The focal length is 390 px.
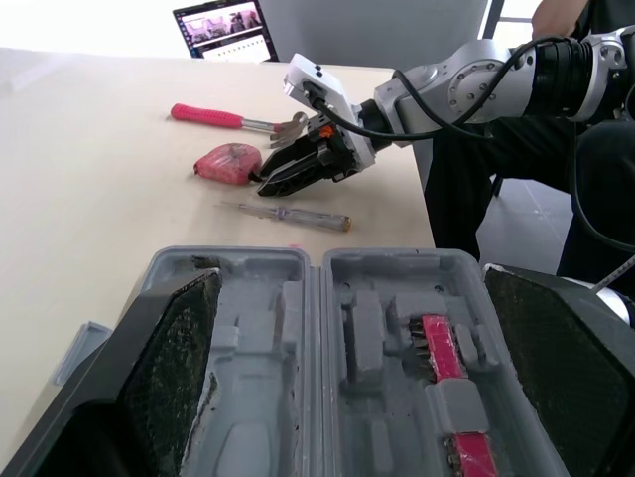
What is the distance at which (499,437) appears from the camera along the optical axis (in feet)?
0.697

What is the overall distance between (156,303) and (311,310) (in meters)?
0.201

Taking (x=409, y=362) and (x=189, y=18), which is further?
(x=189, y=18)

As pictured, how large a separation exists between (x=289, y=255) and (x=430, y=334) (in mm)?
117

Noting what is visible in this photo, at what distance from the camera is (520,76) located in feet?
0.999

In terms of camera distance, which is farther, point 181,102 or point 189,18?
point 189,18

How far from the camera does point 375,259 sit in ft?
1.007

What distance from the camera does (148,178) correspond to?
0.433 m

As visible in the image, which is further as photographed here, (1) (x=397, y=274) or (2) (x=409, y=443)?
(1) (x=397, y=274)

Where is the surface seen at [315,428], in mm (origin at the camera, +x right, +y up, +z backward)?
(-3, -99, -211)

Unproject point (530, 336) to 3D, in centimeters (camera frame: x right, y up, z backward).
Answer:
(4.4, -2.0, -8.3)

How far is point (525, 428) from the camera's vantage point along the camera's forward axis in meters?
0.211

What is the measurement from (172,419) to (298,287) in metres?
0.214

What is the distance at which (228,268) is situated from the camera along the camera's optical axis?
0.308 metres

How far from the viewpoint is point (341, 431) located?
0.217 meters

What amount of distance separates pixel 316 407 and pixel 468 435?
8.0 centimetres

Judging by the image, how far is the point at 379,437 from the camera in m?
0.216

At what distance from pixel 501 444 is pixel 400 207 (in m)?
0.224

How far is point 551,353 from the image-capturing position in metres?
0.075

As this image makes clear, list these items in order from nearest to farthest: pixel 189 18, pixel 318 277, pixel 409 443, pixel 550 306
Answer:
pixel 550 306, pixel 409 443, pixel 318 277, pixel 189 18

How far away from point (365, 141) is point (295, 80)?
0.259 feet

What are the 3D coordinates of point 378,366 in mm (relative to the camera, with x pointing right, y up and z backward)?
(35, -75, -240)

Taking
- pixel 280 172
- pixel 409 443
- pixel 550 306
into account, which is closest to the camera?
pixel 550 306
